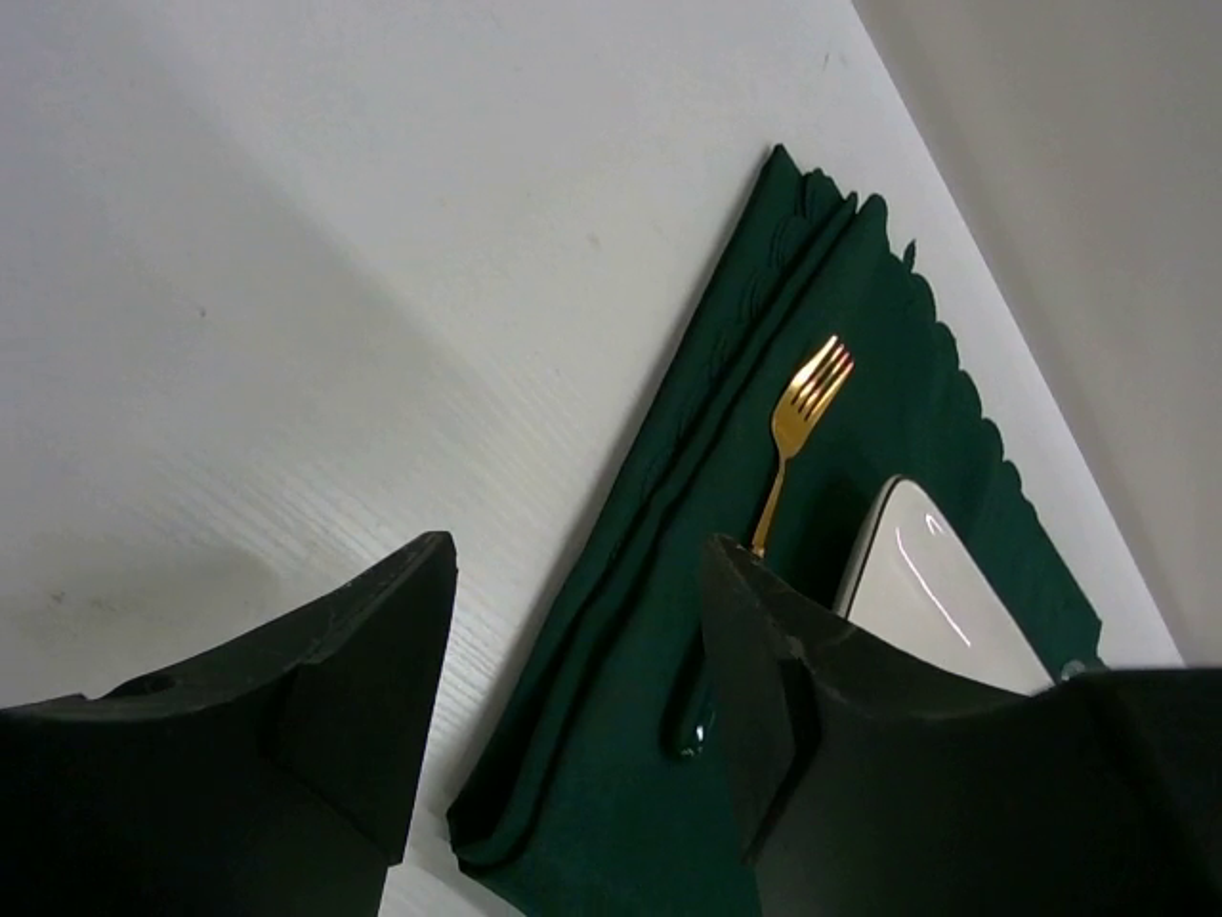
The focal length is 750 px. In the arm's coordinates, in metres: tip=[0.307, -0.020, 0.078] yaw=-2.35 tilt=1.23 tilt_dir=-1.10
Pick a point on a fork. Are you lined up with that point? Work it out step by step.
Fork: at (816, 383)
Where the gripper would land if lowered vertically: (415, 574)
Gap right in the image ≈ 0.180 m
Gap up in the image ≈ 0.092 m
Image right, in the arm's axes = (cos(yaw), sin(yaw)) = (cos(-2.35), sin(-2.35)) = (-0.703, -0.711)
Image up, in the arm's axes = (-sin(yaw), cos(yaw)) = (0.711, -0.703)
Move = gap right × image right + gap up × image up = 0.180 × (-0.703, -0.711) + 0.092 × (0.711, -0.703) = (-0.061, -0.193) m
Goal = tip + move = (0.307, -0.020) + (-0.061, -0.193) = (0.246, -0.213) m
Length of the move = √((-0.061)² + (-0.193)²) = 0.202 m
Lined up (within 0.02 m)? 0.202 ≥ 0.02, so no
